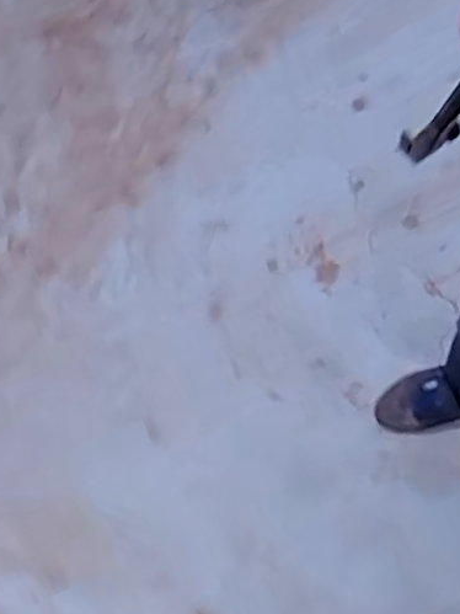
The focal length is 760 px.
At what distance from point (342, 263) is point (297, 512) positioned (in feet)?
1.508

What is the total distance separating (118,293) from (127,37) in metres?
0.589

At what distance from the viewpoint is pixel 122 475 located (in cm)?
136.6

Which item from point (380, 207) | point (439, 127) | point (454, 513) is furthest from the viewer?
point (380, 207)

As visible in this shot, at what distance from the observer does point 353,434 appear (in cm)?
131.4

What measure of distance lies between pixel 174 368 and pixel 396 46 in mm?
785

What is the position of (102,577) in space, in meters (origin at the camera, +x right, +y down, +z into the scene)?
(-0.223, 0.475, 1.341)

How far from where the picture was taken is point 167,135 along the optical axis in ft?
5.042

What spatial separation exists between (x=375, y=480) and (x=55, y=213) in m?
0.809

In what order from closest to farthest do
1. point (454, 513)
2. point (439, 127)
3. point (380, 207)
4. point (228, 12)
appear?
point (439, 127), point (454, 513), point (380, 207), point (228, 12)

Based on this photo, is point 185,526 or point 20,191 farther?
point 20,191

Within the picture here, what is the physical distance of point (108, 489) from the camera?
1365 mm

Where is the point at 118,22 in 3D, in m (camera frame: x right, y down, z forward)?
(-0.239, -0.613, 1.653)

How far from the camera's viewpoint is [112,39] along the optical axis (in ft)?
5.380

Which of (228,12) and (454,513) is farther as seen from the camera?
(228,12)

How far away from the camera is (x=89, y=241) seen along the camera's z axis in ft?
4.893

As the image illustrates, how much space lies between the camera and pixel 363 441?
130.7cm

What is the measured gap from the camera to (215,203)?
4.869 ft

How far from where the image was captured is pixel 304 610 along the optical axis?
1.254 metres

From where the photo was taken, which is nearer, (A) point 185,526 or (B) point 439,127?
(B) point 439,127

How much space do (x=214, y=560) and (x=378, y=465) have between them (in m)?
0.328

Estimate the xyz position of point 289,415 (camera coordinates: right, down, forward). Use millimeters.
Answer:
(106, 192, 1343)

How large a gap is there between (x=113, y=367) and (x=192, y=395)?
0.500ft
